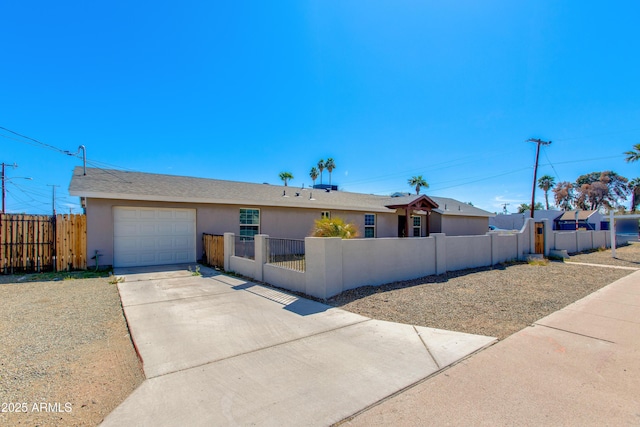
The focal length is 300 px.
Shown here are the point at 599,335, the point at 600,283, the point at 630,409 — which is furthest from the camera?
the point at 600,283

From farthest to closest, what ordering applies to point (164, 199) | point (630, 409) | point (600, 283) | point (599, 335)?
1. point (164, 199)
2. point (600, 283)
3. point (599, 335)
4. point (630, 409)

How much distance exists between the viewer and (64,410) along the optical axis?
9.14ft

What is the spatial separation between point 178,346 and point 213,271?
6.59 meters

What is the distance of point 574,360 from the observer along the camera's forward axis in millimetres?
3785

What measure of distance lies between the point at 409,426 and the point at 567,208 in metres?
78.9

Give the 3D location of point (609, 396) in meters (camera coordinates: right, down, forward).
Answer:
(2.88, 1.82, 2.98)

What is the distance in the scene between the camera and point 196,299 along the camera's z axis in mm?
6777

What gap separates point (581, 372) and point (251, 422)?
12.2ft

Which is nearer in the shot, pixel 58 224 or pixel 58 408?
pixel 58 408

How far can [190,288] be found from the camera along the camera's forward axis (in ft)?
25.8

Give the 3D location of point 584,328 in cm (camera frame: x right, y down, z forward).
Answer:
(442, 192, 500)

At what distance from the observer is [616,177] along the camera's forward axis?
181 ft

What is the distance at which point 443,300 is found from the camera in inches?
266

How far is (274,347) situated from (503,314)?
448cm

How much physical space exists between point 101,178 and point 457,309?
13.4m

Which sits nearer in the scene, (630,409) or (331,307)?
(630,409)

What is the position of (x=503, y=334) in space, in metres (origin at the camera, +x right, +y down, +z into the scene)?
(2.89, 1.91, 4.72)

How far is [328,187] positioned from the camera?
2467cm

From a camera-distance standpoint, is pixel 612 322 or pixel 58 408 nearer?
pixel 58 408

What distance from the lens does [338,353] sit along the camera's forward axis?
399 centimetres

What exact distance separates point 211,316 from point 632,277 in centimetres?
1338

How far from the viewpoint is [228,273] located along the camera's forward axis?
10.1m
